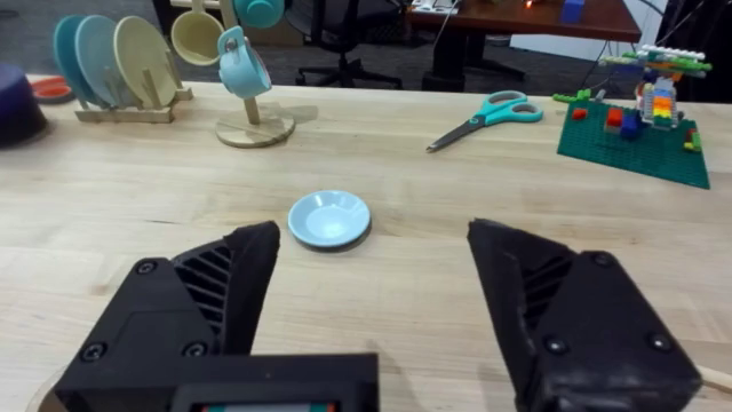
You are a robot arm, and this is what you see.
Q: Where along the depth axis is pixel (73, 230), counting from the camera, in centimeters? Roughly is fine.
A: That's 40 cm.
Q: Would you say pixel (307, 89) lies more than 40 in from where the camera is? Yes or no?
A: No.
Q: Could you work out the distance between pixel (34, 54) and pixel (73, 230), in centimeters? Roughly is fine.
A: I'd say 319 cm.
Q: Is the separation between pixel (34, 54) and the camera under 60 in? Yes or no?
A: No.
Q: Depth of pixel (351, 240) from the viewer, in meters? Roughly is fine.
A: Close to 0.38 m.
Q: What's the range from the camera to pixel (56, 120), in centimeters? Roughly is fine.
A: Pixel (56, 120) sits about 56 cm away.
